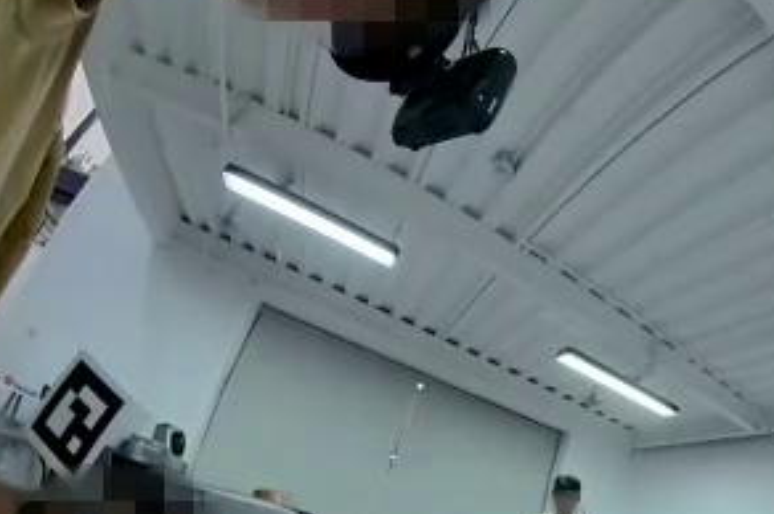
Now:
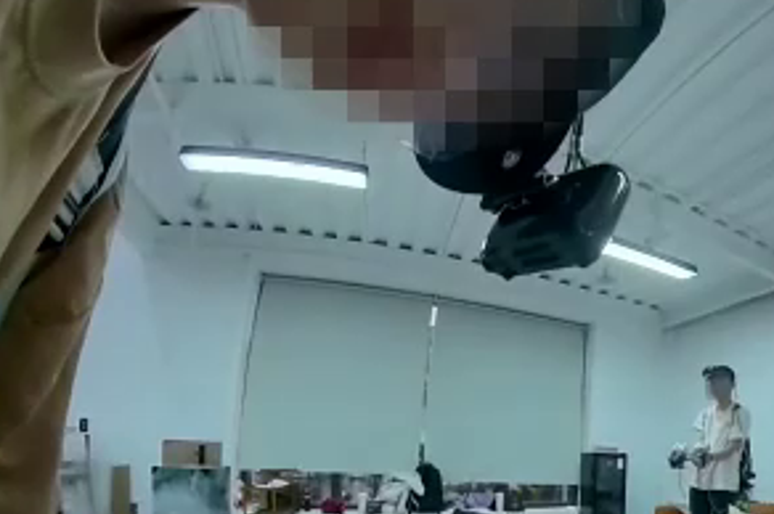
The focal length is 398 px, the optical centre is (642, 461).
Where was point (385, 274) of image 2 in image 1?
[381, 339]
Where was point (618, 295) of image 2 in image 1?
[597, 411]
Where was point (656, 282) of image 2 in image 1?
[636, 411]
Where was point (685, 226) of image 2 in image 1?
[674, 370]
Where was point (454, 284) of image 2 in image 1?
[444, 367]
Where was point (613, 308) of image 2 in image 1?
[589, 421]
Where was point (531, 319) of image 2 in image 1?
[510, 416]
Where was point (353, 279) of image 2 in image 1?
[350, 337]
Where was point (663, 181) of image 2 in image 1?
[665, 328]
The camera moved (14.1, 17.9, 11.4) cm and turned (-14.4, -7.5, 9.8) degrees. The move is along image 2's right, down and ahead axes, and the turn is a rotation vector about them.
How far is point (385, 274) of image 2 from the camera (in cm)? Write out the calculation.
Same point in image 1: (381, 339)
Lens distortion: too large to triangulate
Depth by eye ≈ 318.0 cm
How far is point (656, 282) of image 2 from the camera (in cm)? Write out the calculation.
Same point in image 1: (636, 411)
Lens distortion: too large to triangulate
Depth by eye ≈ 391.8 cm
